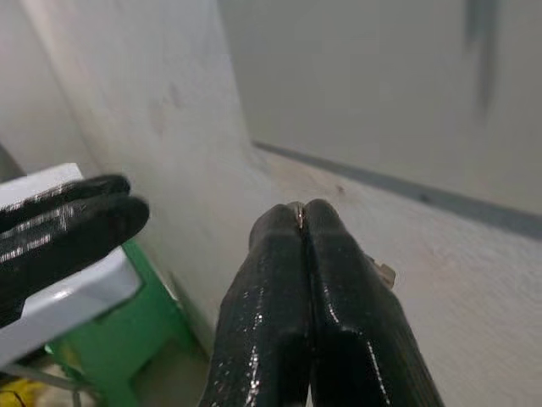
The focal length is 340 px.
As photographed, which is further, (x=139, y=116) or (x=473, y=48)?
(x=139, y=116)

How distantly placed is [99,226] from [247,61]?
0.536 ft

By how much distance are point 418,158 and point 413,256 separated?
6.2 cm

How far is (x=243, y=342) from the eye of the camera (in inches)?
2.18

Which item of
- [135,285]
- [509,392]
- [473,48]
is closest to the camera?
[473,48]

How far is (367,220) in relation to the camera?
212 millimetres

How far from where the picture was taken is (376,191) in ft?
0.632

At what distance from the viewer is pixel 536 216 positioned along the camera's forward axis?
126 mm

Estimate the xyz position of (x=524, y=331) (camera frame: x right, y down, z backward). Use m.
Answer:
(0.116, 0.059, -0.153)

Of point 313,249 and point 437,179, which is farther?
point 437,179

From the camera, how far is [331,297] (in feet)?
0.198

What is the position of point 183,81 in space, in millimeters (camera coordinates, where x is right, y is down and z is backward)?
(-95, -131, -377)

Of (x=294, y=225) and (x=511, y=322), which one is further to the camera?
(x=511, y=322)

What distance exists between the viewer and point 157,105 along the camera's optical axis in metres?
0.492

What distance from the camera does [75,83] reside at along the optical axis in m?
1.039

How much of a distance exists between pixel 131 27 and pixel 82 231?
0.408 m

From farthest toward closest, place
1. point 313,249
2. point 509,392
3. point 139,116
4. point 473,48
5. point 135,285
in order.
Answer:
point 139,116
point 135,285
point 509,392
point 473,48
point 313,249

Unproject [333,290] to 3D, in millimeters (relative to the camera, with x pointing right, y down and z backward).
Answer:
(11, 16, -61)

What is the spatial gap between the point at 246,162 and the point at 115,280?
0.714 feet

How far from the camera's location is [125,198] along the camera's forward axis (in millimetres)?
153

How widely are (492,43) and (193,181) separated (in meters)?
0.428

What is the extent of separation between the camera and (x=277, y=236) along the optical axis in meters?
0.074

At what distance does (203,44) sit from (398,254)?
9.34 inches
